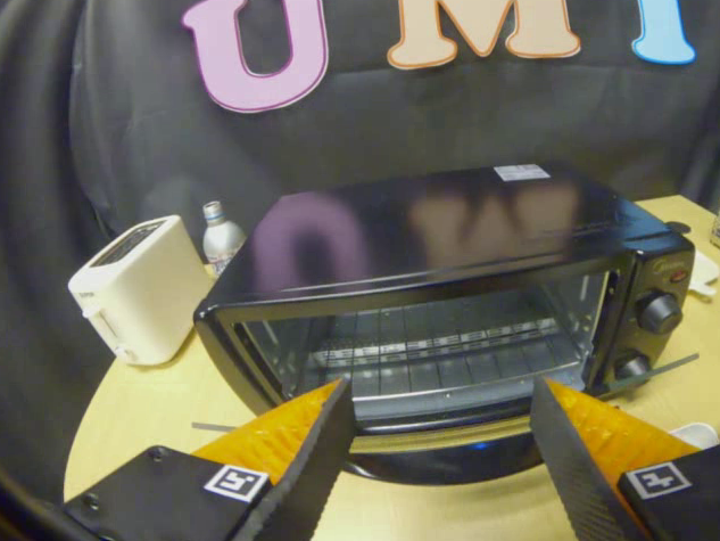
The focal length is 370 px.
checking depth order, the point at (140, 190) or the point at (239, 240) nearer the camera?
the point at (239, 240)

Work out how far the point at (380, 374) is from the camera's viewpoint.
about 33.1 cm

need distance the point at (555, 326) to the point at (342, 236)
about 21.9 cm

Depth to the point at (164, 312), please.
about 45.6 cm

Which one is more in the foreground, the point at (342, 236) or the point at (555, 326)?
the point at (342, 236)

